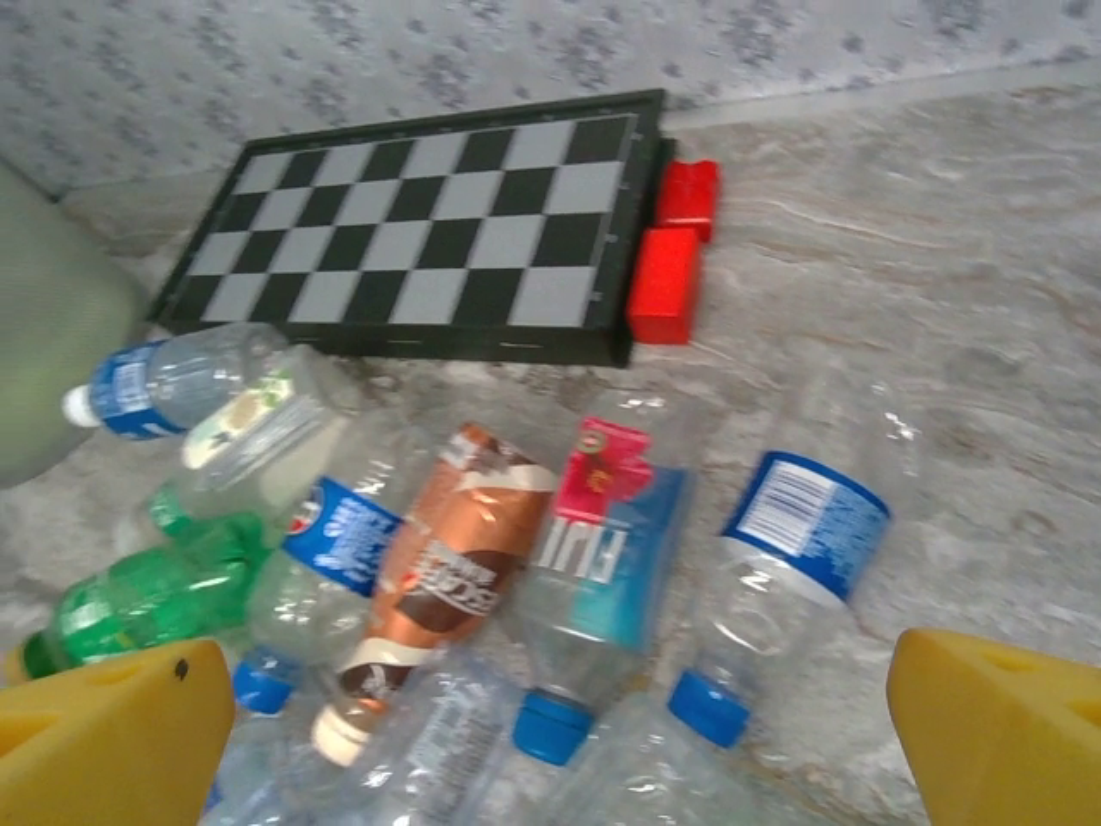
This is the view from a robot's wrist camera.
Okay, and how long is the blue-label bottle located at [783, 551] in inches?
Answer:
6.2
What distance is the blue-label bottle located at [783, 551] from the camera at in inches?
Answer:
9.9
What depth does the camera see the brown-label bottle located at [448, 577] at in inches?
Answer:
11.7
